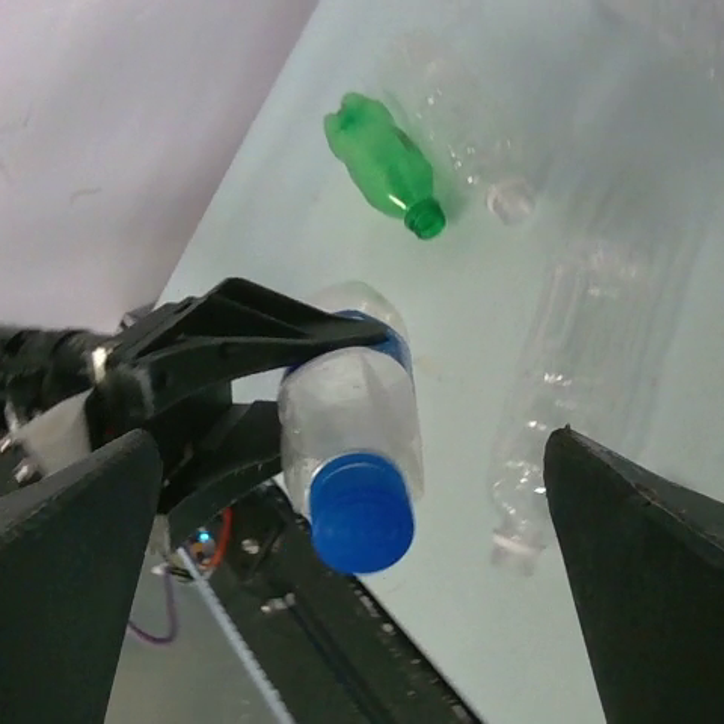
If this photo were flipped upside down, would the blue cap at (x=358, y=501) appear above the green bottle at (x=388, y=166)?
yes
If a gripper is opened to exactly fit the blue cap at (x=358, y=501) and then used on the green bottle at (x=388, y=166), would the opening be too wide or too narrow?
too narrow
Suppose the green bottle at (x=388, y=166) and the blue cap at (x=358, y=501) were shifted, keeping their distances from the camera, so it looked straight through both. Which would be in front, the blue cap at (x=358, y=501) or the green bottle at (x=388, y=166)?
the blue cap
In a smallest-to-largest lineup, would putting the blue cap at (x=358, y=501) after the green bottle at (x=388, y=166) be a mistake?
yes
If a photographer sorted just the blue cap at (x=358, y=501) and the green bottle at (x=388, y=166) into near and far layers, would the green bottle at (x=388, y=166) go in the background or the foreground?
the background
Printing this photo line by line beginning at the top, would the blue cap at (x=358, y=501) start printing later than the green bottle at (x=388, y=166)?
yes
